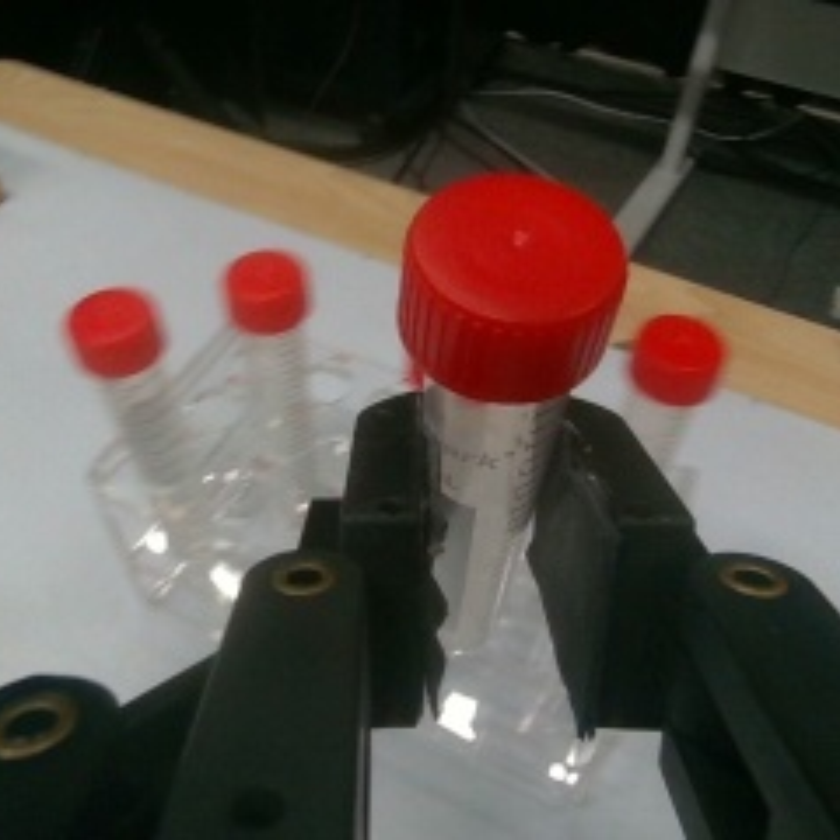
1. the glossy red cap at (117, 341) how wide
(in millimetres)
The glossy red cap at (117, 341): about 19 millimetres.
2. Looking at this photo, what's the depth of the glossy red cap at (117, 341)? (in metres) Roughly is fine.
Roughly 0.17 metres.
